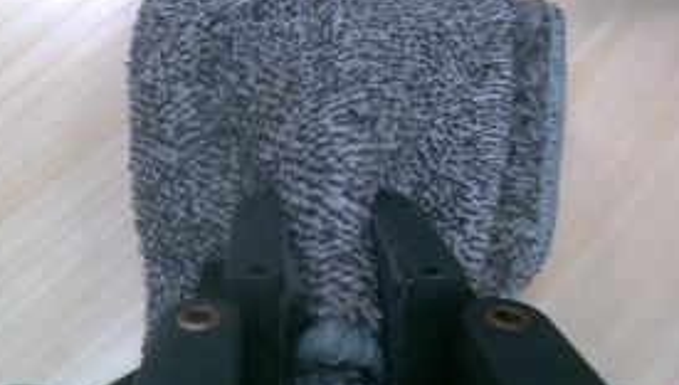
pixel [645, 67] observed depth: 19.8 centimetres.
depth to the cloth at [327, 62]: 10.8 centimetres.
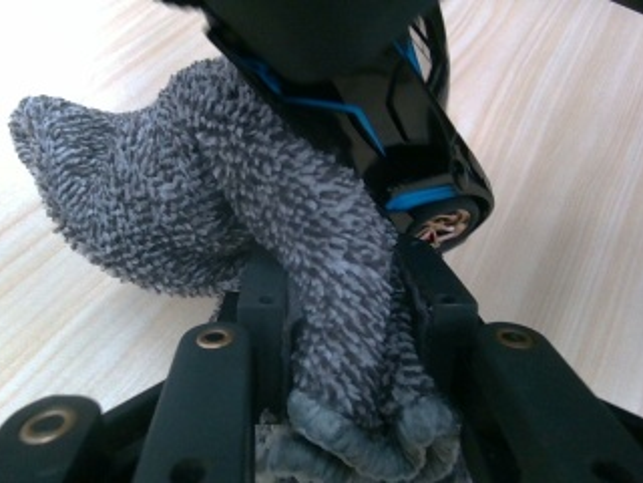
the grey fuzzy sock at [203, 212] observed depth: 9.1 centimetres.
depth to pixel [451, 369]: 7.8 centimetres.
